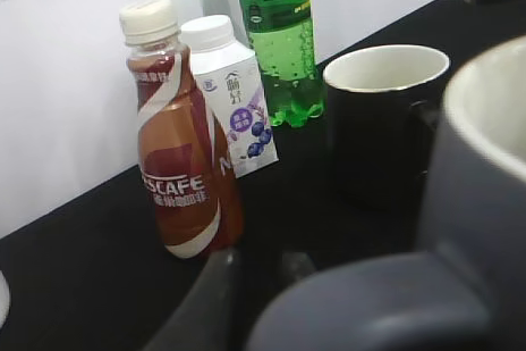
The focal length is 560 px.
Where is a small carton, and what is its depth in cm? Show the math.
Position in the image: (236, 92)
Edges: (204, 17), (266, 166)
Span in the image = sqrt((266 - 204)^2 + (166 - 17)^2) = 161 px
Physical span: about 12.5 cm
Depth = focal length * physical span / span in the image = 560 * 12.5 / 161 = 43.5 cm
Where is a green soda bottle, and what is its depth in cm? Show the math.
Position in the image: (273, 13)
Edges: (242, 12), (310, 2)
Span in the image = sqrt((310 - 242)^2 + (12 - 2)^2) = 69 px
Physical span: about 5.7 cm
Depth = focal length * physical span / span in the image = 560 * 5.7 / 69 = 46.3 cm
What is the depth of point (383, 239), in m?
0.341
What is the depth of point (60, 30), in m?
0.427
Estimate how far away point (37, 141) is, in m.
0.432
